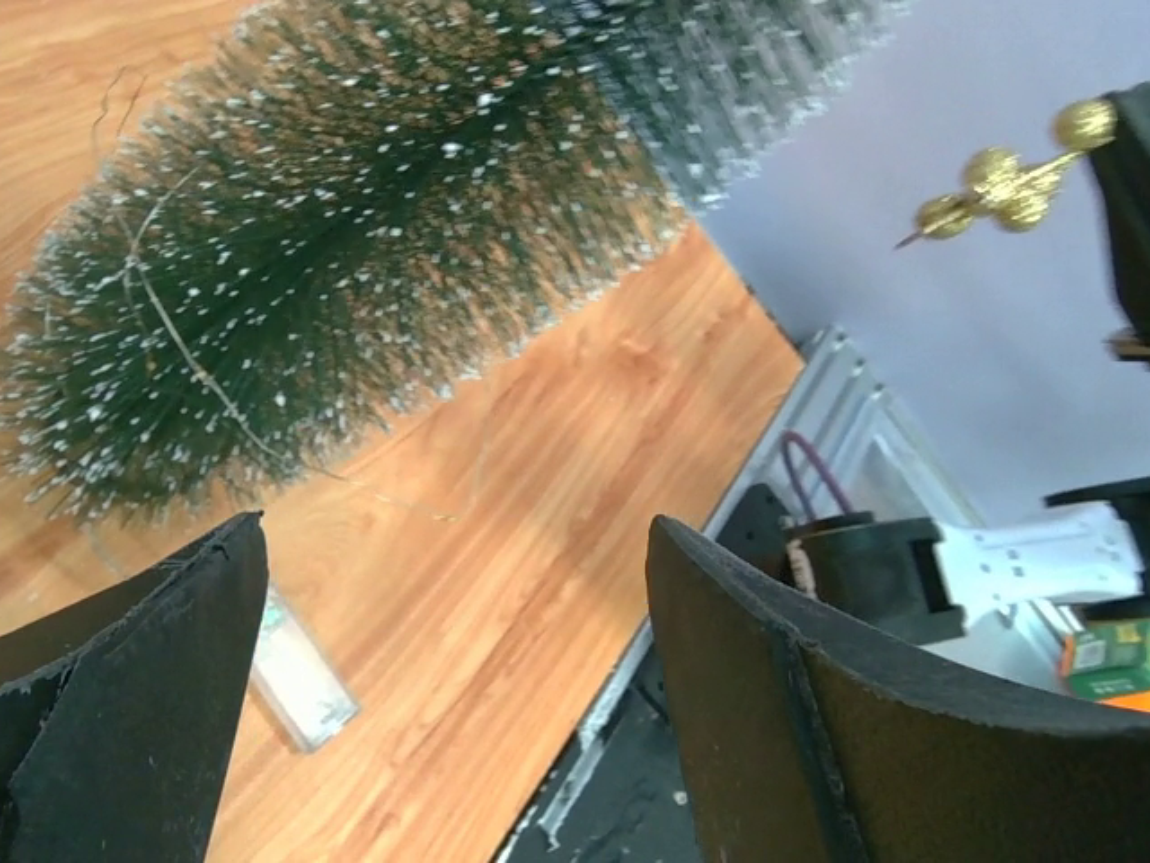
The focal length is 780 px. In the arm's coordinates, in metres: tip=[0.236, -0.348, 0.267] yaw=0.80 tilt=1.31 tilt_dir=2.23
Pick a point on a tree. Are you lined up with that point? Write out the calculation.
Tree: at (392, 187)
Going straight down, the gripper lands at: (194, 659)
Offset right in the picture ≈ -0.011 m, after correcting for the viewing angle (in raw pixels, the point is right of the landing spot)
Offset up in the picture ≈ 0.087 m
Picture right, in the arm's axes = (cos(yaw), sin(yaw)) = (cos(0.80), sin(0.80)) = (0.697, 0.717)
Picture up, in the arm's axes = (-sin(yaw), cos(yaw)) = (-0.717, 0.697)
Move = offset right × picture right + offset up × picture up = -0.011 × (0.697, 0.717) + 0.087 × (-0.717, 0.697) = (-0.070, 0.053) m
Goal = tip + move = (0.236, -0.348) + (-0.070, 0.053) = (0.166, -0.295) m
Distance to move = √((-0.070)² + 0.053²) = 0.088 m
Lined up (within 0.02 m)? 0.088 ≥ 0.02, so no
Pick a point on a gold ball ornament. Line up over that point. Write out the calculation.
Gold ball ornament: at (1084, 124)
Going straight down, the gripper lands at: (194, 659)
Offset right in the picture ≈ 0.174 m
Offset up in the picture ≈ 0.131 m
Picture right, in the arm's axes = (cos(yaw), sin(yaw)) = (cos(0.80), sin(0.80)) = (0.697, 0.717)
Picture up, in the arm's axes = (-sin(yaw), cos(yaw)) = (-0.717, 0.697)
Move = offset right × picture right + offset up × picture up = 0.174 × (0.697, 0.717) + 0.131 × (-0.717, 0.697) = (0.027, 0.216) m
Goal = tip + move = (0.236, -0.348) + (0.027, 0.216) = (0.263, -0.132) m
Distance to move = √(0.027² + 0.216²) = 0.218 m
Already lined up (within 0.02 m)? 0.218 ≥ 0.02, so no
